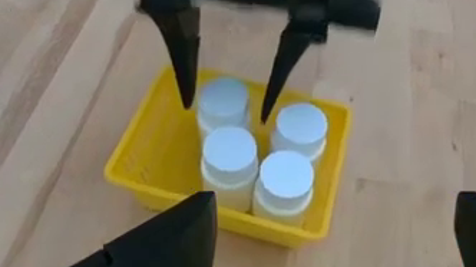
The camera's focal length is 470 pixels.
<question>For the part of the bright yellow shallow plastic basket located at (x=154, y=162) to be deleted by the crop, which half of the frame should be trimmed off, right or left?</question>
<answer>left</answer>
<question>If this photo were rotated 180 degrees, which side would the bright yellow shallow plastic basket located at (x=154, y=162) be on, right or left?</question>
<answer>right</answer>
